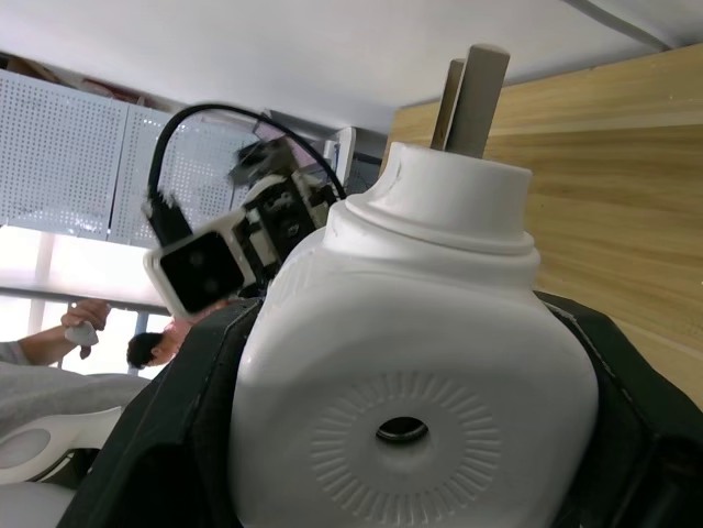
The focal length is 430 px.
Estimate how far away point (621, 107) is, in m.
0.334
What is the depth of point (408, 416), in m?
0.070
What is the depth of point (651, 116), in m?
0.310
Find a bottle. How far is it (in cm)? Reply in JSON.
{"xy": [413, 391], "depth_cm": 6.4}
